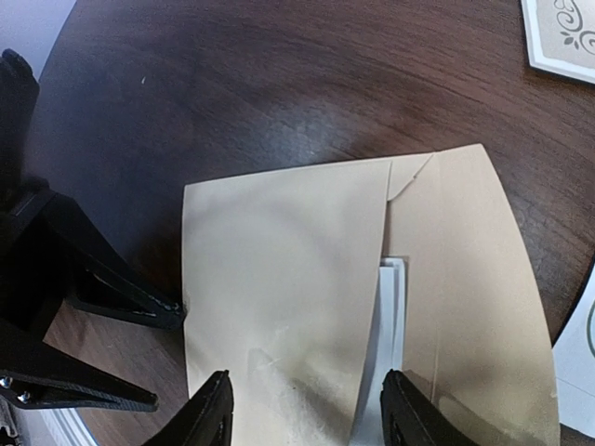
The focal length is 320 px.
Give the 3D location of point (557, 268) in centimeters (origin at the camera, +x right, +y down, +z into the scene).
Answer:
(7.8, 1.5, 7.3)

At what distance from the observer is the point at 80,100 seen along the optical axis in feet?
0.727

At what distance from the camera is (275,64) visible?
0.125 metres

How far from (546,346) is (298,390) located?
0.088m

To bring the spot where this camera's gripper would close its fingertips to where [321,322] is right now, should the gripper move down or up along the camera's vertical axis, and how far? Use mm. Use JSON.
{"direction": "up", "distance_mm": 19}

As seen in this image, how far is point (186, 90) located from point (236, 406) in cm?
15.6

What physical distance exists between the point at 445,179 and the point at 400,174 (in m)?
0.015

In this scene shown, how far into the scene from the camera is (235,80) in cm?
13.4

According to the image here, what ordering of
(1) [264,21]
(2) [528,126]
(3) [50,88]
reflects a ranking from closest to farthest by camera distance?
(2) [528,126] < (1) [264,21] < (3) [50,88]

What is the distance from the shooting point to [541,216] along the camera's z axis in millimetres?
77

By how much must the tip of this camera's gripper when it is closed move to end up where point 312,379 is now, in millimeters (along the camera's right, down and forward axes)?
(2, 3, 13)

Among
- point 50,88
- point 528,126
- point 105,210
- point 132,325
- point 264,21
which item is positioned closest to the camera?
point 528,126

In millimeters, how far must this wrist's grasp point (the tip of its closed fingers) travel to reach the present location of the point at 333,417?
21

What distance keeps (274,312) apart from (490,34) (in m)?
0.130

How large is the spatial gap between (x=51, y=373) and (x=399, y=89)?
0.156m

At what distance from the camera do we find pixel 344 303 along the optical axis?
0.102 m

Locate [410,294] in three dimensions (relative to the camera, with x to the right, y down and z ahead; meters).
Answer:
(0.034, 0.023, 0.093)

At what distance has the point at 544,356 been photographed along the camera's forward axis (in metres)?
0.071

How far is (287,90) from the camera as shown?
12.1cm

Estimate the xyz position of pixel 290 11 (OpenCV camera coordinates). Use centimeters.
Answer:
(-0.5, -9.7, 12.4)

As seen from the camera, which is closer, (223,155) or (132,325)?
(223,155)

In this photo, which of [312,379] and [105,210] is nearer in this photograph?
[312,379]

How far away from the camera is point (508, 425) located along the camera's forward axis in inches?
2.83

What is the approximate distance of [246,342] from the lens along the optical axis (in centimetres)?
11.8

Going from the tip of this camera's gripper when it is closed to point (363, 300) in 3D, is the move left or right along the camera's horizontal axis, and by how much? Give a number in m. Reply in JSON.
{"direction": "right", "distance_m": 0.018}

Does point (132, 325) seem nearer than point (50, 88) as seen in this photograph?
Yes
